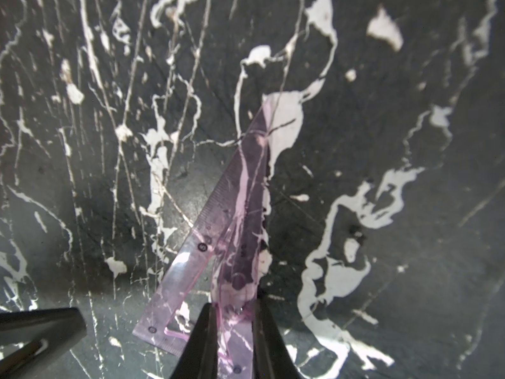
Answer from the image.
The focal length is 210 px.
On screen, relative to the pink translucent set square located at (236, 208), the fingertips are lower.
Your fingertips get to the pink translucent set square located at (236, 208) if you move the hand 0 millimetres to the left, 46 millimetres up and 7 millimetres forward.
